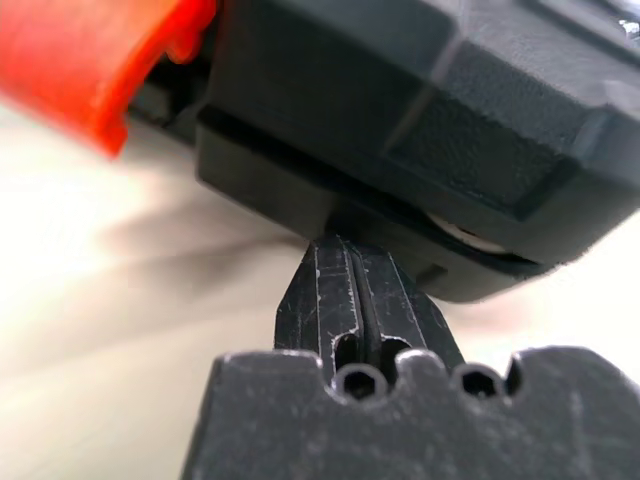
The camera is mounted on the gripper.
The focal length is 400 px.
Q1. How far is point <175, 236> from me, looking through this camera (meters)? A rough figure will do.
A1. 0.10

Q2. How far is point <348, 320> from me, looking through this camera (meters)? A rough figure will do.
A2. 0.06

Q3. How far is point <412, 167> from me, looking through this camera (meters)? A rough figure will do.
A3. 0.07

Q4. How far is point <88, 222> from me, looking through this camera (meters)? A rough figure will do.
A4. 0.10

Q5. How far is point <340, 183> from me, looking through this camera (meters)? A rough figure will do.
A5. 0.08

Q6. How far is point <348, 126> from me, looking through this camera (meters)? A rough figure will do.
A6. 0.06

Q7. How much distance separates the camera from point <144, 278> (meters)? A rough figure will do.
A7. 0.10

